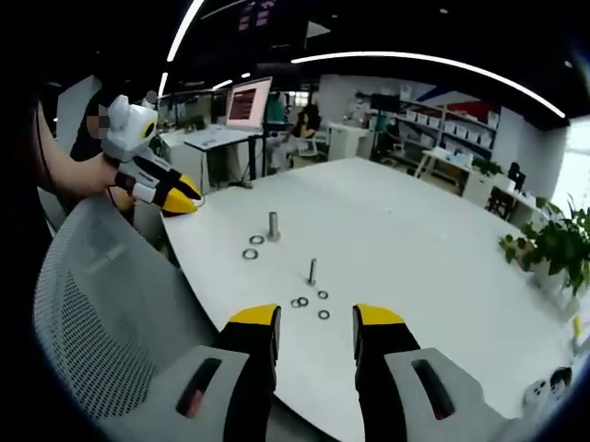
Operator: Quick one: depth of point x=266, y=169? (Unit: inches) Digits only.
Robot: 92.1
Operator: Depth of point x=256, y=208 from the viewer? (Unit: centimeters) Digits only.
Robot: 57.0
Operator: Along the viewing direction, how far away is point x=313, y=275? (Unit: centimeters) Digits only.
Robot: 33.6
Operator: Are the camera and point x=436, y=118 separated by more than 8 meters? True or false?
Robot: false
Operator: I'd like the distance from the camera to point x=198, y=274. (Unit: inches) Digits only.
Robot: 13.0
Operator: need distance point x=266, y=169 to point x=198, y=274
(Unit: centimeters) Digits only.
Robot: 216.1
